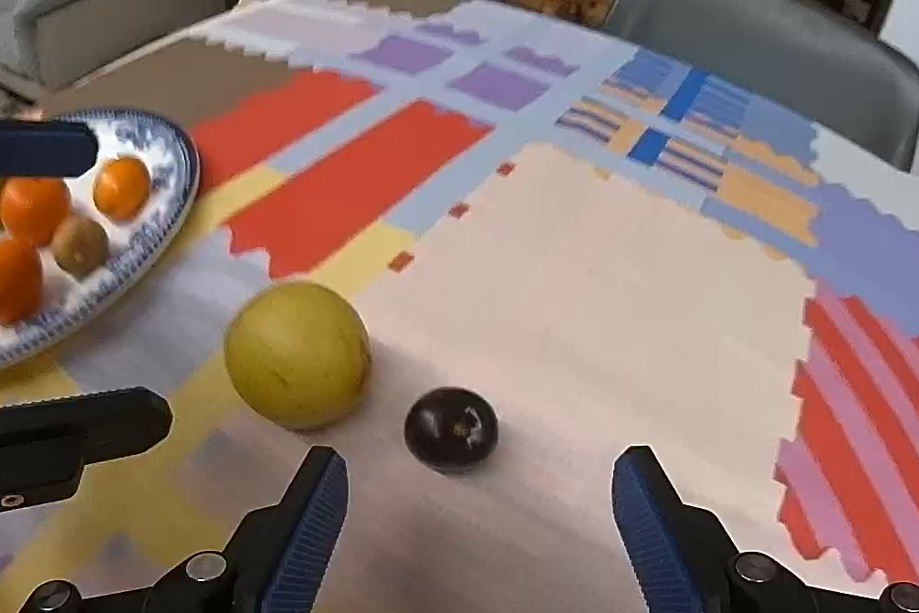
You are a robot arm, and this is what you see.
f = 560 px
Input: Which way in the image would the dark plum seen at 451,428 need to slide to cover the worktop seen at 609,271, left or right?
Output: right
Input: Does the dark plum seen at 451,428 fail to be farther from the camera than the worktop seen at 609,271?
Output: yes
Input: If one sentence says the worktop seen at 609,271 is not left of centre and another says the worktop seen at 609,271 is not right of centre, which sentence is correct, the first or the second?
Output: the first
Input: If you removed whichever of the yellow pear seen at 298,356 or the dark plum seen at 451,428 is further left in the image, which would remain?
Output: the dark plum
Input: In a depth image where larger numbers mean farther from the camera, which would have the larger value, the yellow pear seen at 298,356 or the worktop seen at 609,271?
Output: the worktop
